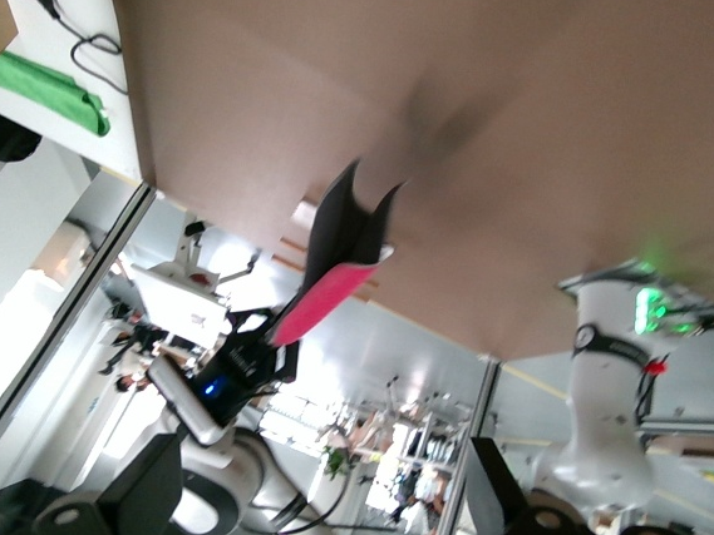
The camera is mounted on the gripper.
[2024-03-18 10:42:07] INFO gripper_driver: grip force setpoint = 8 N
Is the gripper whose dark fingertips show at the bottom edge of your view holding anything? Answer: No, there is nothing visible between its fingertips.
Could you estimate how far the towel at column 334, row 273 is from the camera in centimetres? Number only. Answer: 53.9
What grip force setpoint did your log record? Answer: 8 N
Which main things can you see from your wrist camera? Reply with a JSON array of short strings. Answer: ["brown tabletop", "green cloth", "black cable", "robot arm with a black and pink gripper", "white robot arm with green lights", "metal frame bars", "small wooden pieces", "green plant"]
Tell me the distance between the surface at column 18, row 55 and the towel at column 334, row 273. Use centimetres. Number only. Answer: 91.6
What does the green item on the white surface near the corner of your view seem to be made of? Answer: It seems to be made of soft fabric.
